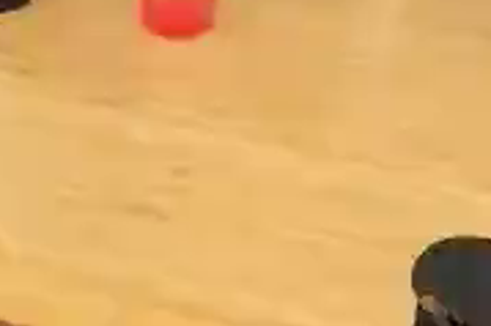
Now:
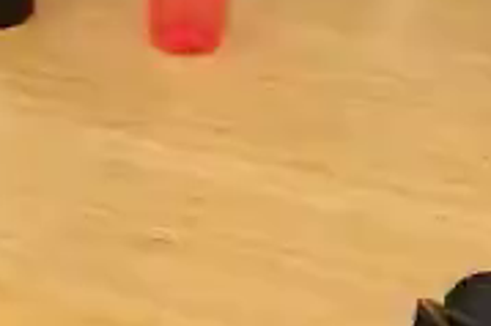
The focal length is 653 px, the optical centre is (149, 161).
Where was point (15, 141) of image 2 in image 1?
[12, 118]
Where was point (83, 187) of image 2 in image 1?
[78, 161]
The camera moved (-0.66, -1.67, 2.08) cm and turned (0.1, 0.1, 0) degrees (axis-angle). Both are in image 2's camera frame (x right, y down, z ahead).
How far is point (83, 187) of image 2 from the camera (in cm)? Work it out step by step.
Same point in image 1: (78, 161)
Lens distortion: small
With the camera's turn undone = (78, 161) rotated by (-0.1, -0.1, 0) degrees = (77, 162)
Disparity in y = 162 - 187 = -25 px
Pixels from centre = 162 - 161 = 1 px
Depth = (focal length * move down - pixels from centre * move ahead) / disparity = (653 * (-1.67) - 1 * 2.08) / (-25) = (-1090.51 - 2.08) / (-25) = -1092.59 / (-25) = 43.7 cm
